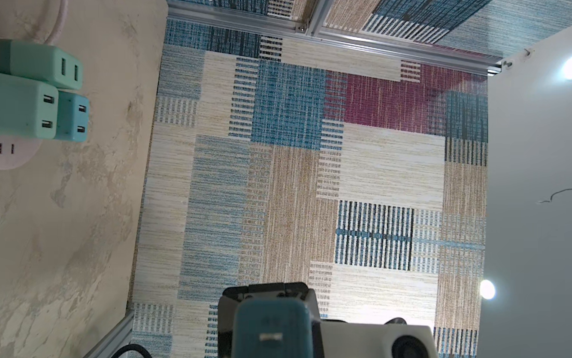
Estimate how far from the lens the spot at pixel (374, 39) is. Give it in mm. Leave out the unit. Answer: 809
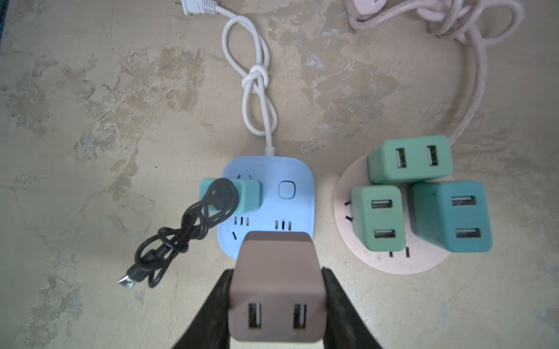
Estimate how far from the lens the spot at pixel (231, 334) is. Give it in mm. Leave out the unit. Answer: 78
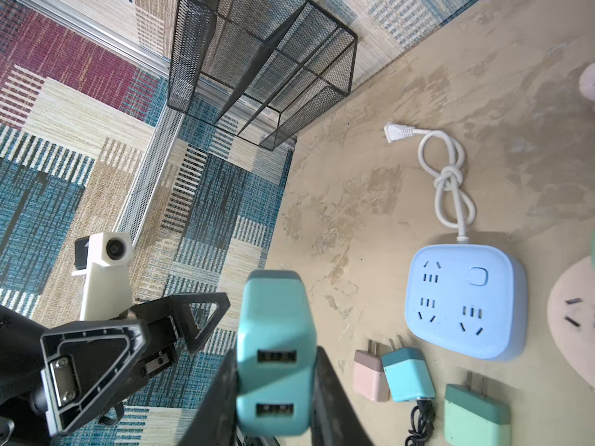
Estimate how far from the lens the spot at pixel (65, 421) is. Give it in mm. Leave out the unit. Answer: 155
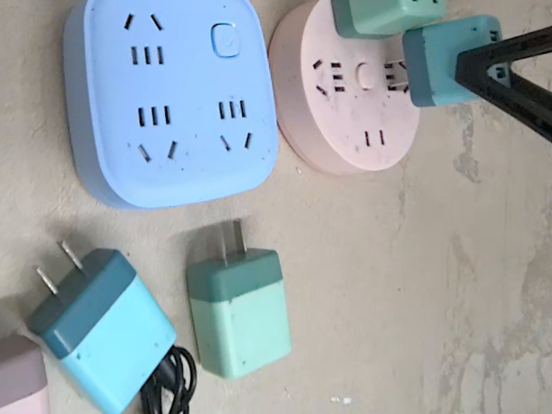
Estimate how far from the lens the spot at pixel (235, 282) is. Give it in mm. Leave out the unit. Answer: 262
